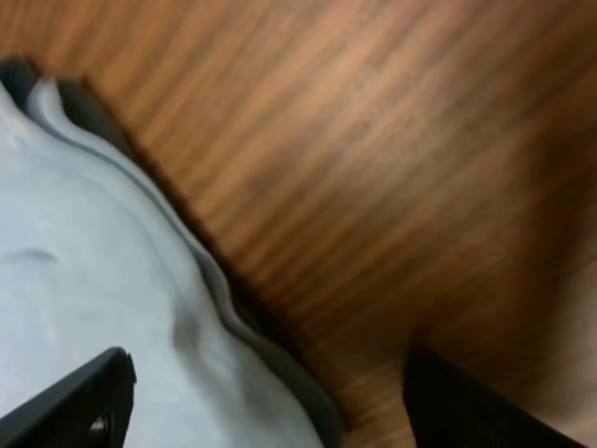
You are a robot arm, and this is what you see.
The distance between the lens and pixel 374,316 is 9.7 cm.
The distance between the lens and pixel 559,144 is 7.4 cm.
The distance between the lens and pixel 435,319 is 9.2 cm.
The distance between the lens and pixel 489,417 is 6.4 cm.
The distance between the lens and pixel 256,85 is 9.0 cm.
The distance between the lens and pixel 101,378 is 7.5 cm.
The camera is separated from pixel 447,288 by 8.9 cm.
